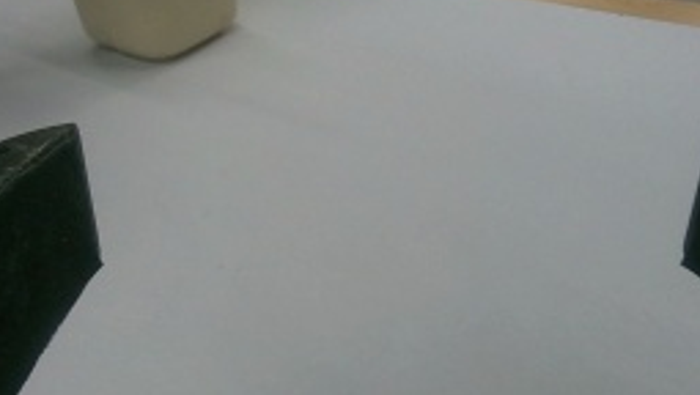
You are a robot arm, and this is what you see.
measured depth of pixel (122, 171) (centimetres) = 27.3
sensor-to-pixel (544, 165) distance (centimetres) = 25.9
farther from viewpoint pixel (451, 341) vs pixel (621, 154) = pixel (621, 154)
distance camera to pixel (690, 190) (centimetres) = 24.0
